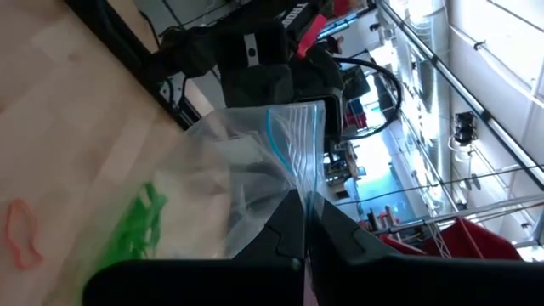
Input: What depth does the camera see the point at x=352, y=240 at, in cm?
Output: About 6.4cm.
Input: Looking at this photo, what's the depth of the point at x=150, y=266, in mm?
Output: About 35mm.
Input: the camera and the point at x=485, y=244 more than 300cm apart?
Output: No.
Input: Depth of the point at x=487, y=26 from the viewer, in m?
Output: About 3.820m.
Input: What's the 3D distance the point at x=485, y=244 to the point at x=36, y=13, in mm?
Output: About 1540mm.
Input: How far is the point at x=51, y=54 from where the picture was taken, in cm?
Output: About 40.0cm.
